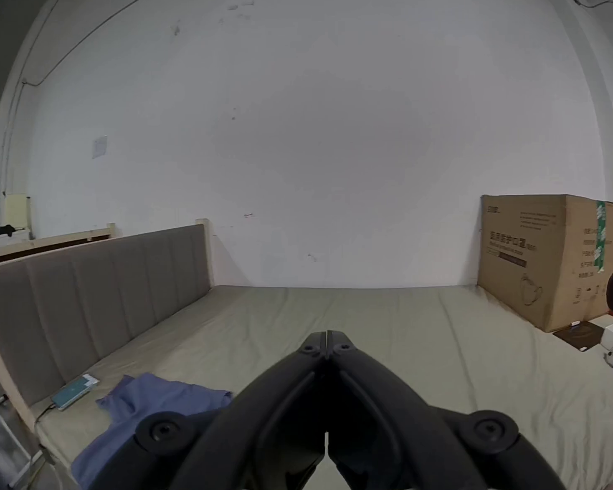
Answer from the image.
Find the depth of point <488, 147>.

About 96.0 cm.

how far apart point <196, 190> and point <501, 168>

173.3 cm

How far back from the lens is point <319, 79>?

It's 105.2 cm away.

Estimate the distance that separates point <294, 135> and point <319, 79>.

I'd say 34.1 cm.

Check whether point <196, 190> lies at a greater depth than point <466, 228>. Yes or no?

yes

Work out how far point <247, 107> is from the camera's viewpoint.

113.3 cm or so.

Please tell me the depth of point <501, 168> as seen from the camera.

The depth is 96.6 cm.

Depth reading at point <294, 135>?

Around 112.6 cm.

